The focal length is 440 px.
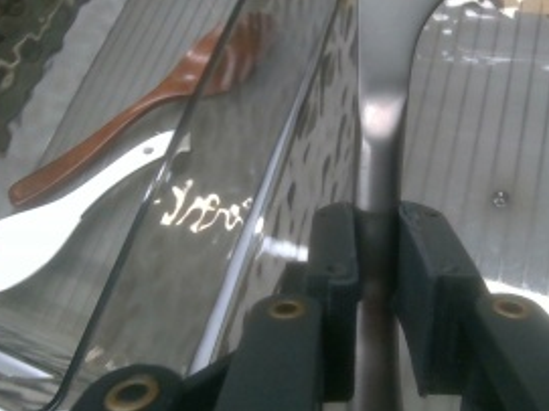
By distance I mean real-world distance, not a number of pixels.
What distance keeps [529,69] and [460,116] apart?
0.142ft

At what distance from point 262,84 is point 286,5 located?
0.138ft

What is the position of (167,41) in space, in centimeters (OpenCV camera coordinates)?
(-6.8, -10.6, 29.6)

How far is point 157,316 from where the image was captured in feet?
0.589

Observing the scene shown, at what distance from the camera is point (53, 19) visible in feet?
0.951

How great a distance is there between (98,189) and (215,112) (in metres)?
0.101

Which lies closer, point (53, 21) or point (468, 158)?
point (468, 158)

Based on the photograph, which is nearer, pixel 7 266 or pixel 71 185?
pixel 7 266

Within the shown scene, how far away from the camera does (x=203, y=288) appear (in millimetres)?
206

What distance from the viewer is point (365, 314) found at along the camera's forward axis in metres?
0.089

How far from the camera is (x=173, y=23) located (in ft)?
0.983

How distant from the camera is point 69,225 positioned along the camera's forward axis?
251mm

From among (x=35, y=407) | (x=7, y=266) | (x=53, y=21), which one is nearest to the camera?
(x=35, y=407)

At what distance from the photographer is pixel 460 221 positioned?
0.637ft

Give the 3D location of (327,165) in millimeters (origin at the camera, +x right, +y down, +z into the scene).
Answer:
(23, -18, 190)

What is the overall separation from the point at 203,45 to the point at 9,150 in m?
0.128

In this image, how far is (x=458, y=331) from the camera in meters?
0.067

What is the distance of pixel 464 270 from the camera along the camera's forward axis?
2.66 inches

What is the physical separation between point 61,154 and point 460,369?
279 millimetres

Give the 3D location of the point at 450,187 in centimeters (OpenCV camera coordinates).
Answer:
(8.4, -0.9, 20.1)

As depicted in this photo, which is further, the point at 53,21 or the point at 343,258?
the point at 53,21

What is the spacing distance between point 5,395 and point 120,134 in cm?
15.4

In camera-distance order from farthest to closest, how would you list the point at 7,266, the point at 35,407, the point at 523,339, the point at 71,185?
1. the point at 71,185
2. the point at 7,266
3. the point at 35,407
4. the point at 523,339
